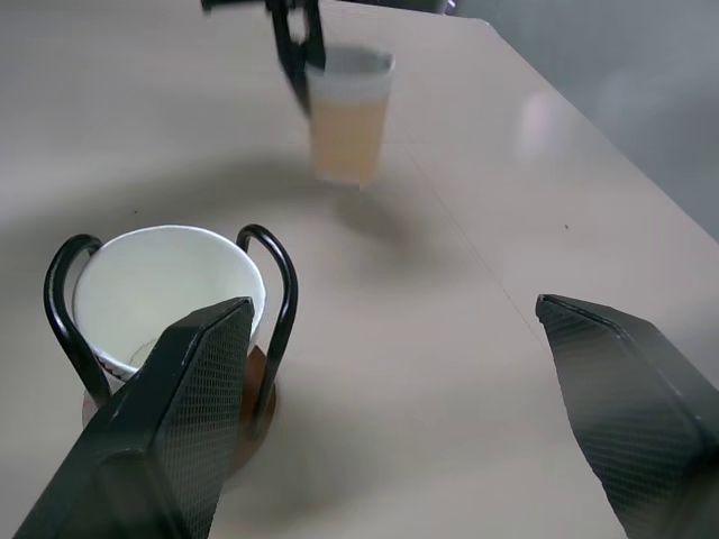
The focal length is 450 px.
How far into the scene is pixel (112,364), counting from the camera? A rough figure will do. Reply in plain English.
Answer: The distance from the camera to pixel (112,364) is 6 in.
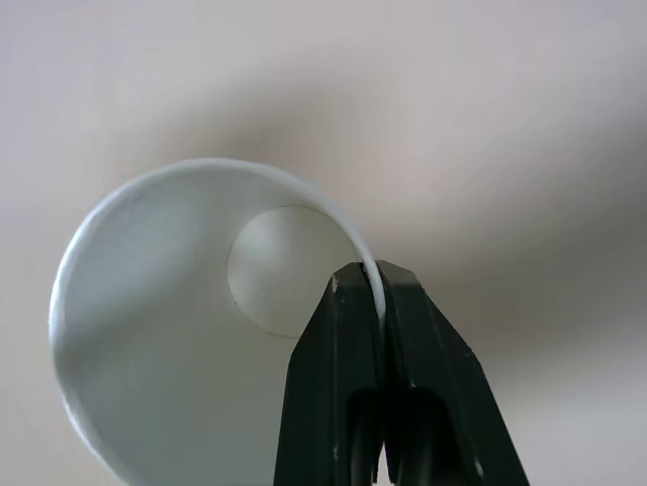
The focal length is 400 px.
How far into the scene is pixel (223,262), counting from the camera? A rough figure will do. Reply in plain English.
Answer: The distance from the camera to pixel (223,262) is 5 in.
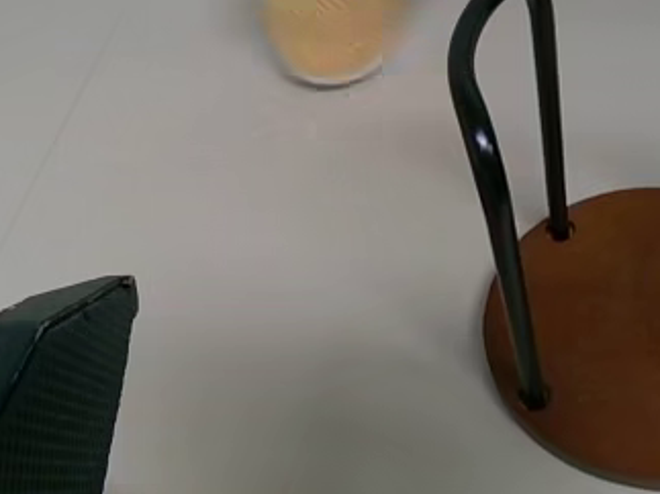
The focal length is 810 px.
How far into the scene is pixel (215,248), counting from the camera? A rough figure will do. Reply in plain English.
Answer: The distance from the camera to pixel (215,248) is 13 in.
